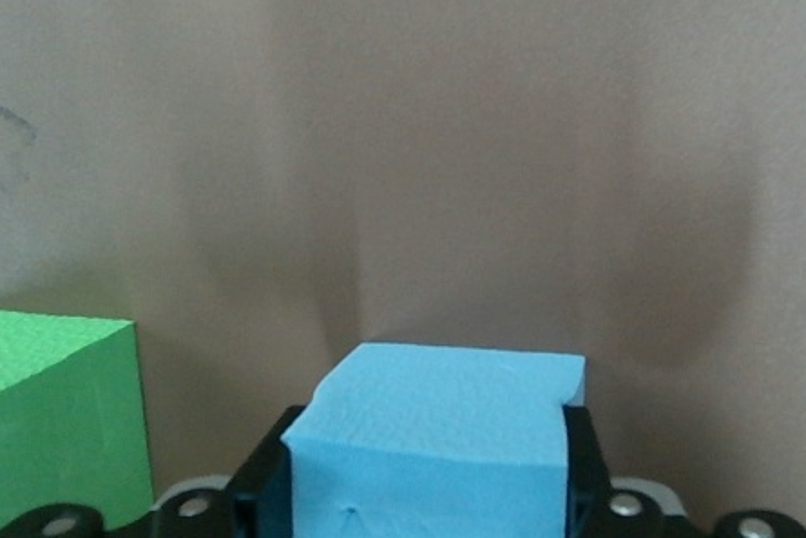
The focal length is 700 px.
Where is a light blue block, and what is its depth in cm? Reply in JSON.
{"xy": [430, 475], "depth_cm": 13.1}
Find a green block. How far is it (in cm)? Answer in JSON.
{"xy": [15, 406], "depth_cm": 16.7}
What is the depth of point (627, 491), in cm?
12.1
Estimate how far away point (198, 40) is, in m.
0.185
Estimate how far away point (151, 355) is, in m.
0.206
